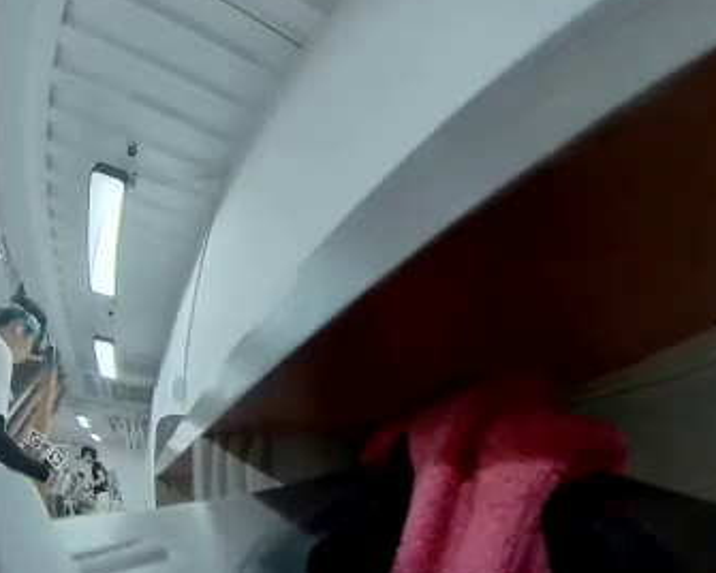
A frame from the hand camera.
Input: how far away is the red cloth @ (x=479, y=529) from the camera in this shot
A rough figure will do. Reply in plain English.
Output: It's about 0.07 meters away.
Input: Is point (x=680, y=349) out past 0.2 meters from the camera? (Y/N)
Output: N
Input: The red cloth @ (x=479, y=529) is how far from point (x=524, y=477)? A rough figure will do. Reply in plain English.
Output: Just about 0.02 meters.
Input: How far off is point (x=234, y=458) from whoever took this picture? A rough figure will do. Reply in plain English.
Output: It's roughly 0.08 meters from the lens.
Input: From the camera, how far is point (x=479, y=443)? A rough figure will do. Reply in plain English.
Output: The depth is 0.08 meters.
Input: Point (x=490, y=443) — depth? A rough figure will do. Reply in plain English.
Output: Looks like 0.08 meters.
